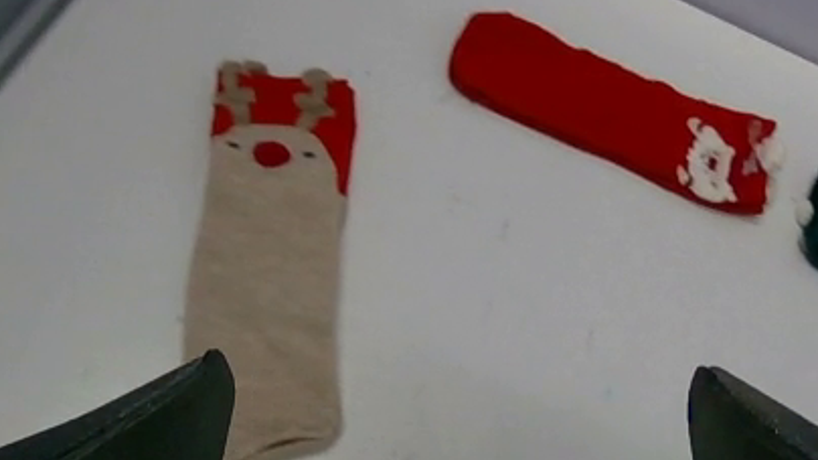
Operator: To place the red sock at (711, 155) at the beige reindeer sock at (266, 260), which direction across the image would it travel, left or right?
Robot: left
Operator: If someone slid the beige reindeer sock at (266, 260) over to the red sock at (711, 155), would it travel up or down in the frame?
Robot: up
